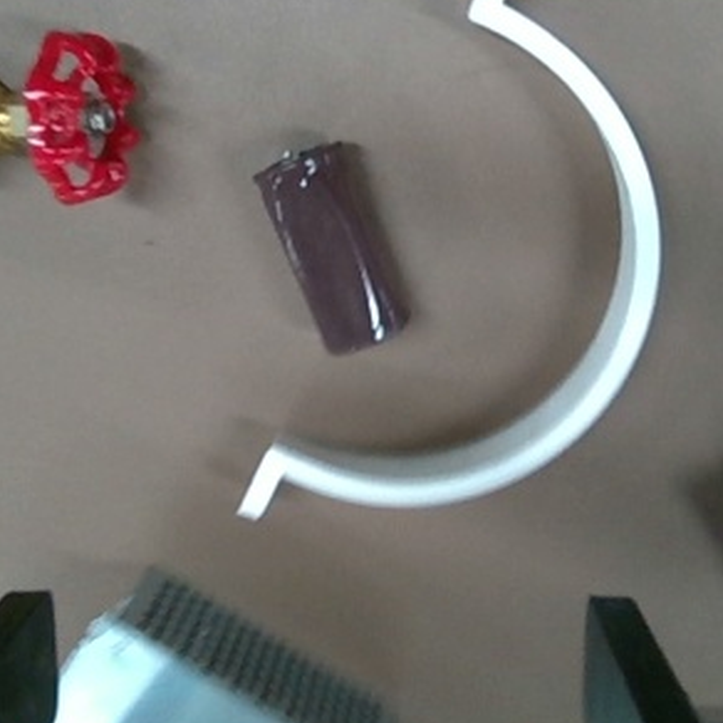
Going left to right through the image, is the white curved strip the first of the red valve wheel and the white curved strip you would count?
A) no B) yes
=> A
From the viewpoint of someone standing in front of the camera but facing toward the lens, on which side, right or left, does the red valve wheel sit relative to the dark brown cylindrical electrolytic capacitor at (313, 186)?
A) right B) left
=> A
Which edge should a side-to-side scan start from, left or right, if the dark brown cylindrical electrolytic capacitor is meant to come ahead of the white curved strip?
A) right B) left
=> B
